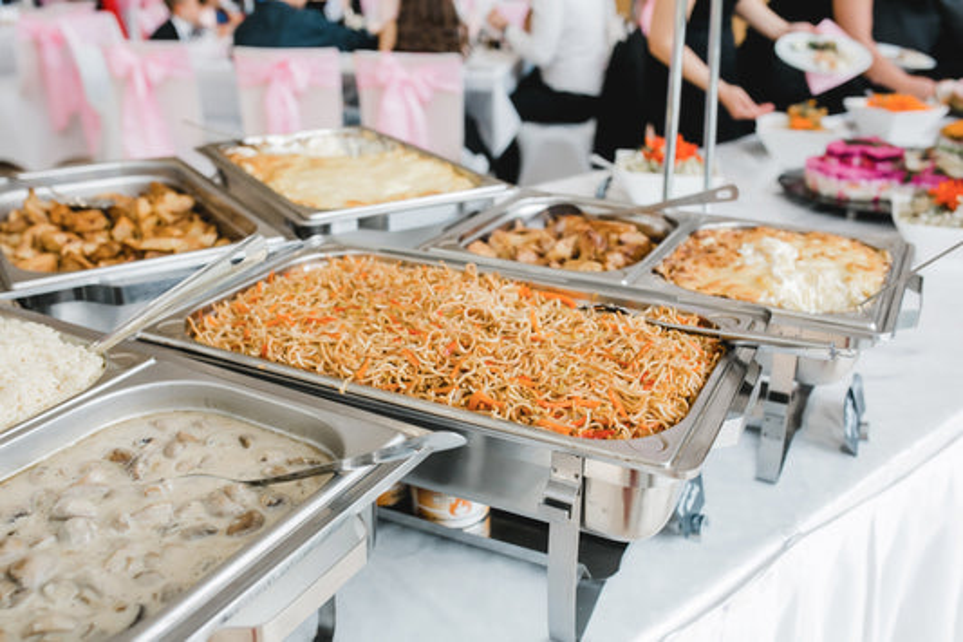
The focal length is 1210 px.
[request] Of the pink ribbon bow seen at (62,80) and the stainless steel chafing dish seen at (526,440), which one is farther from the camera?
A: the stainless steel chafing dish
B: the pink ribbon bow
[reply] B
